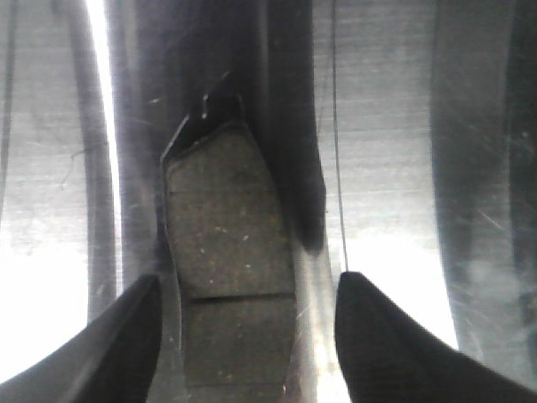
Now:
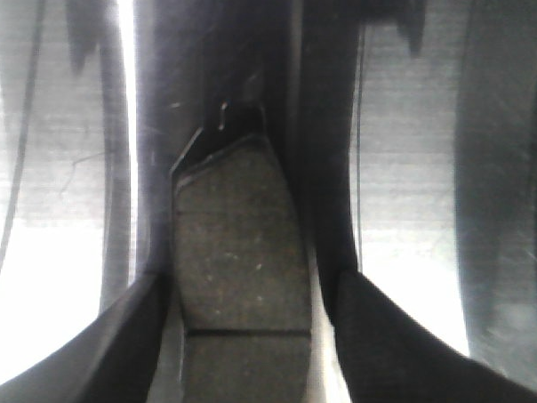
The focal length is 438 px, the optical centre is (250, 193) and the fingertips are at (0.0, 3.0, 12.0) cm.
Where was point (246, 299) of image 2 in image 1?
[236, 267]
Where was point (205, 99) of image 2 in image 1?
[189, 91]
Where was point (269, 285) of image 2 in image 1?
[256, 253]
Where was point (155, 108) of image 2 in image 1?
[144, 101]
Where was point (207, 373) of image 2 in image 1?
[205, 337]
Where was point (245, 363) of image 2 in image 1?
[238, 326]
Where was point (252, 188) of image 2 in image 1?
[236, 167]
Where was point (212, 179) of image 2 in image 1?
[200, 161]
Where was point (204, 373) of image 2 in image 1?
[202, 338]
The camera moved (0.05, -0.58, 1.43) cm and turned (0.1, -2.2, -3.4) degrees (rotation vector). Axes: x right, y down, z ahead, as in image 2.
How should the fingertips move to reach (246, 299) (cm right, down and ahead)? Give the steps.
Match in image 1: (236, 267)
Lens distortion: small
With the camera's turn undone = (236, 267) rotated by (-0.1, 2.2, 3.4) degrees = (248, 267)
Disparity in y = 267 - 299 = -32 px
Pixels from centre = 267 - 193 = 74 px
Depth = (focal length * move down - pixels from centre * move ahead) / disparity = (438 * (-0.58) - 74 * 1.43) / (-32) = (-254.04 - 105.82) / (-32) = -359.86 / (-32) = 11.2 cm
Right of the camera = (x - centre x) * depth / focal length = (246 - 250) * 11.2 / 438 = -0.1 cm
Down from the camera = (y - centre y) * depth / focal length = (299 - 193) * 11.2 / 438 = 2.7 cm
Offset = (right, down, depth) - fingertips = (-0.1, 2.7, 11.2) - (0.0, 3.0, 12.0) = (-0.1, -0.3, -0.8) cm
Between the fingers? yes
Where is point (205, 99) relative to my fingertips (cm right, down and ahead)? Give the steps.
Match in image 1: (189, 91)
Lens distortion: small
With the camera's turn undone = (189, 91) rotated by (-0.1, 2.2, 3.4) degrees = (212, 89)
Disparity in y = 89 - 99 = -10 px
Pixels from centre = 89 - 193 = -104 px
Depth = (focal length * move down - pixels from centre * move ahead) / disparity = (438 * (-0.58) - (-104) * 1.43) / (-10) = (-254.04 - (-148.72)) / (-10) = -105.32 / (-10) = 10.5 cm
Right of the camera = (x - centre x) * depth / focal length = (205 - 250) * 10.5 / 438 = -1.1 cm
Down from the camera = (y - centre y) * depth / focal length = (99 - 193) * 10.5 / 438 = -2.3 cm
Offset = (right, down, depth) - fingertips = (-1.1, -2.3, 10.5) - (0.0, 3.0, 12.0) = (-1.1, -5.3, -1.5) cm
Between the fingers? no
